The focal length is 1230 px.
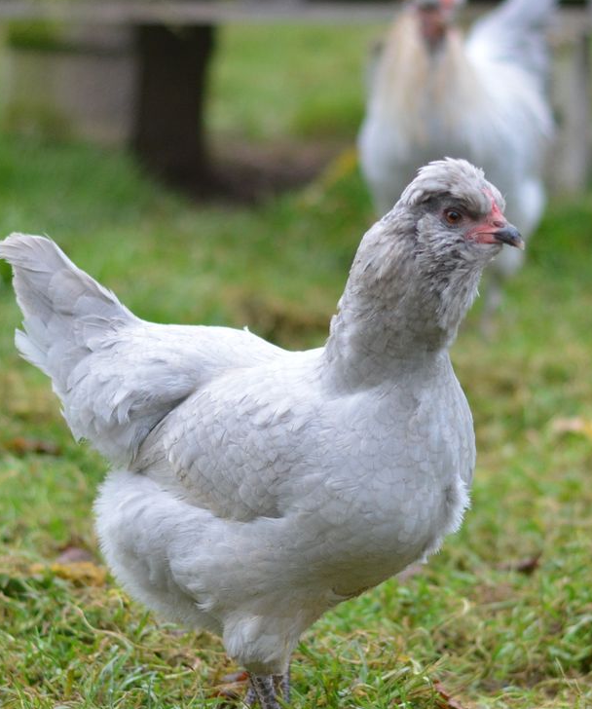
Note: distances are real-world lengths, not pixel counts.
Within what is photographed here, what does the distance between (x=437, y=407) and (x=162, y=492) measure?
692 mm

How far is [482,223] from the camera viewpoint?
2.35 m

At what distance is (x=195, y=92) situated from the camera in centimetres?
765

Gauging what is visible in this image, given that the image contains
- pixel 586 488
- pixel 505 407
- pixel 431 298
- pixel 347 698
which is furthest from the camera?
pixel 505 407

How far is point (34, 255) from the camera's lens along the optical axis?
295cm

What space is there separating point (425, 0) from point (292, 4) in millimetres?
1501

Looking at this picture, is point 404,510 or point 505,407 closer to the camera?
point 404,510

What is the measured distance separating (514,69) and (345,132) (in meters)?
2.95

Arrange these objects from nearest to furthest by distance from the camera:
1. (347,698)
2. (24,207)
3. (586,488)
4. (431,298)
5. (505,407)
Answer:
(431,298) < (347,698) < (586,488) < (505,407) < (24,207)

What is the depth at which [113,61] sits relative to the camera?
7378mm

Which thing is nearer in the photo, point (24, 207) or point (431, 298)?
point (431, 298)

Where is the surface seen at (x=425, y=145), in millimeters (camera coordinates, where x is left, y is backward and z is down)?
(-575, -5450, -925)

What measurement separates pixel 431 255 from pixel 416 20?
3414 millimetres

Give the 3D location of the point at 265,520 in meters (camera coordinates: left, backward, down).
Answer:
(0.06, -2.49, 0.33)

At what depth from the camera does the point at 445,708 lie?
9.26 ft

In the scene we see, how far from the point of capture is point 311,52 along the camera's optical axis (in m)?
11.6

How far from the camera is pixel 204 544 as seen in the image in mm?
2595

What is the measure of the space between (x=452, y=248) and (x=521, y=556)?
1.57 metres

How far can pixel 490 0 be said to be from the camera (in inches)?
282

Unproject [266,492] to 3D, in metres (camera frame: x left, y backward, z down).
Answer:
(0.06, -2.47, 0.28)

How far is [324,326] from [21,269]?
8.11 ft

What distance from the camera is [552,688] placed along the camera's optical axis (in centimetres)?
309
